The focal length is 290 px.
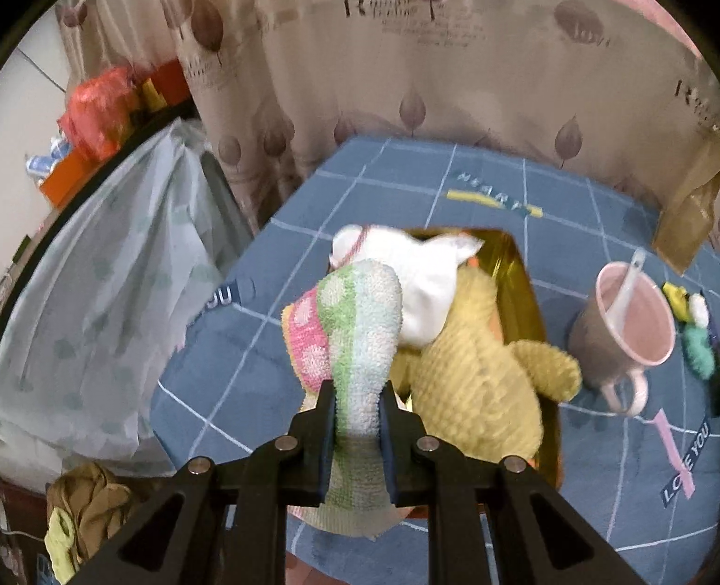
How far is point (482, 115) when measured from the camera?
15.05 inches

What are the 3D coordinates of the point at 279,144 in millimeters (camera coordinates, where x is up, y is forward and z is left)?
(356, 602, 190)

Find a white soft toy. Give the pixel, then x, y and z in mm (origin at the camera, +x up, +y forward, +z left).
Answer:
(417, 279), at (9, 182, -37)

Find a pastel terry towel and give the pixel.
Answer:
(356, 316)

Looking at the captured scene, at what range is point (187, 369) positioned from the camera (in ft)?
0.853

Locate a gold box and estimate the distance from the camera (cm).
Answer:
(524,288), 21.6 cm

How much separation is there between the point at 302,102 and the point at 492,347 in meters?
0.517

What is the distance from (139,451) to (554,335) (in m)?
0.885

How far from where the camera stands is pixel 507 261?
250 millimetres

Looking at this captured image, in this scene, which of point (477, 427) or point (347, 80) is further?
point (347, 80)

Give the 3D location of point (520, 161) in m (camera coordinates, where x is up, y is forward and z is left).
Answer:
(0.226, 0.396, -0.271)

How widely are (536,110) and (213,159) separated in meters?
0.703

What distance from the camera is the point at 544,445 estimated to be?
0.466 feet

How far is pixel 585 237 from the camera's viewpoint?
0.285 m

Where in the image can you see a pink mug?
[632,316]

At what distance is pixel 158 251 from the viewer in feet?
1.795

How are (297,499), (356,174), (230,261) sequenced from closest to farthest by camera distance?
(297,499), (356,174), (230,261)

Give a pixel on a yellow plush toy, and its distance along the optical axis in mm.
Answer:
(477, 372), 150 mm

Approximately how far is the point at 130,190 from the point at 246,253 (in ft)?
1.362

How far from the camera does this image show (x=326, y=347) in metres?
0.121

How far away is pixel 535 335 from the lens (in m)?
0.189

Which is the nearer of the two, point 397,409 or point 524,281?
point 397,409
